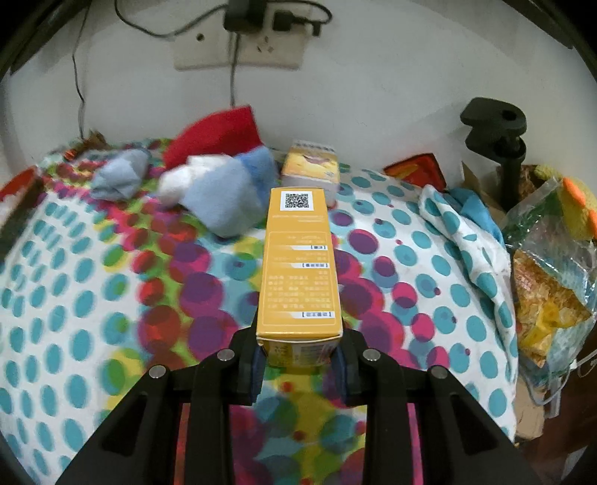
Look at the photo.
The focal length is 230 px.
[request] Work out how far the red cloth seen at (216,134) is from the long yellow box seen at (300,268). Answer in m. Leave out the unit.
[reply] 0.162
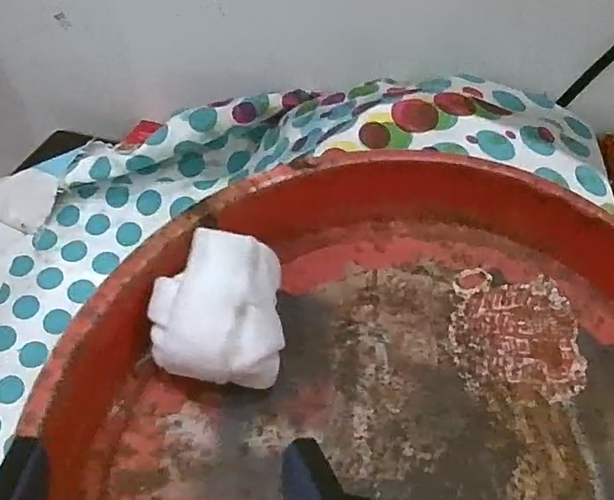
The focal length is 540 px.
[request] Work out how far the white wad seen at (221,321) is from point (30,162). Answer in m. Leave out the unit.
[reply] 0.446
